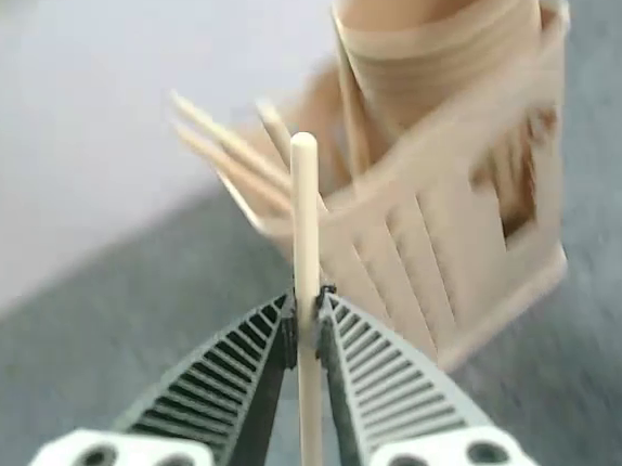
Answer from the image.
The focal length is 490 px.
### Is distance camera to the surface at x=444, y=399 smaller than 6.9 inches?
Yes.

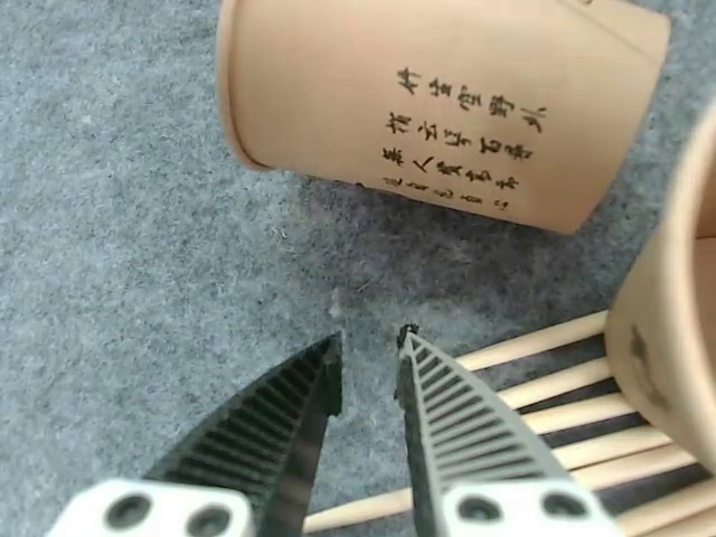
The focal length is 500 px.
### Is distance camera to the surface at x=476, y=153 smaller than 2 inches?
No.

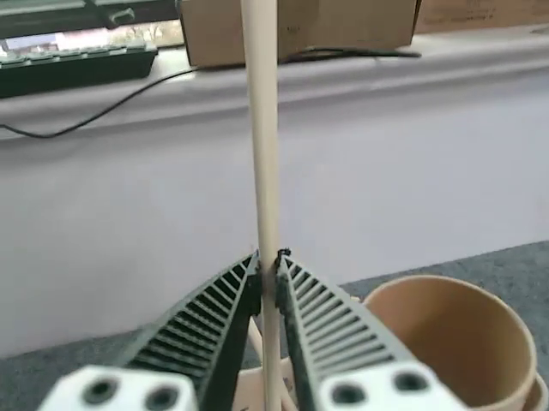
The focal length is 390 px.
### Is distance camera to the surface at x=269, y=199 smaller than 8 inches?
Yes.

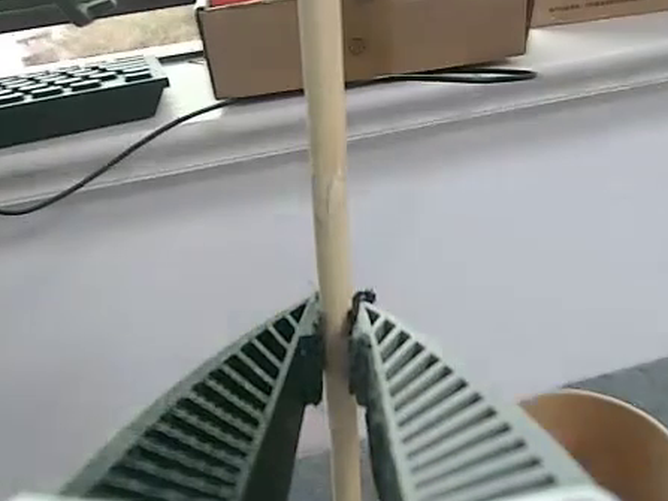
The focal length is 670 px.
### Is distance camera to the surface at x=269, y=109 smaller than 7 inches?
No.

